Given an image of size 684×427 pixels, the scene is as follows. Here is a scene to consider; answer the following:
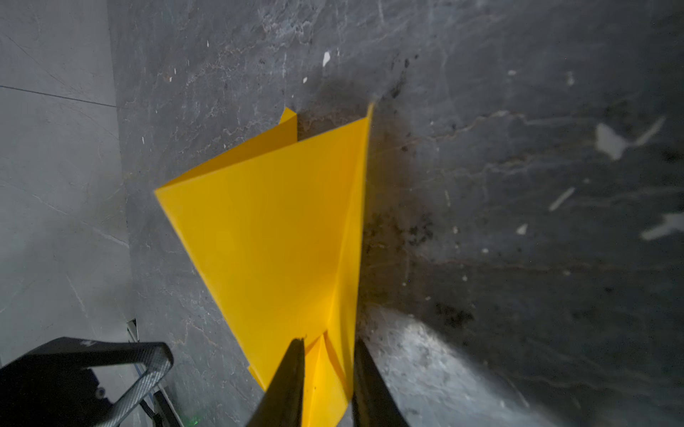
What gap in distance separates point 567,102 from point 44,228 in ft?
2.23

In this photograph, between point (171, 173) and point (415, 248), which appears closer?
point (415, 248)

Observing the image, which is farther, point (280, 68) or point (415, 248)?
point (280, 68)

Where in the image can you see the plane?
(273, 240)

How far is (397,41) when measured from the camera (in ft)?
0.32

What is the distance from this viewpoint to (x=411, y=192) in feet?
0.33

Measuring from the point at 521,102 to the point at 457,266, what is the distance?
5.6 centimetres

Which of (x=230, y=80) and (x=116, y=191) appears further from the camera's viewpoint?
(x=116, y=191)

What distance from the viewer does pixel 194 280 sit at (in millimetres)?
264

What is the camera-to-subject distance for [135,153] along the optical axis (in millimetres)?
364

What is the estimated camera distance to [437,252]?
0.10 meters

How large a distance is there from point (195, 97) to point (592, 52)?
0.25 meters

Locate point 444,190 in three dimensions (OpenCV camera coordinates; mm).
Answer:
(46, -8, 93)

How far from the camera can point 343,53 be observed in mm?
115

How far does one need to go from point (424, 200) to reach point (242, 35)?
0.16m

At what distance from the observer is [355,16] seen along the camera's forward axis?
0.359 feet

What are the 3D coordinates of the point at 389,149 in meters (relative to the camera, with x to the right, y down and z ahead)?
(0.027, -0.026, 0.106)

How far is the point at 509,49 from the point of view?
0.251ft
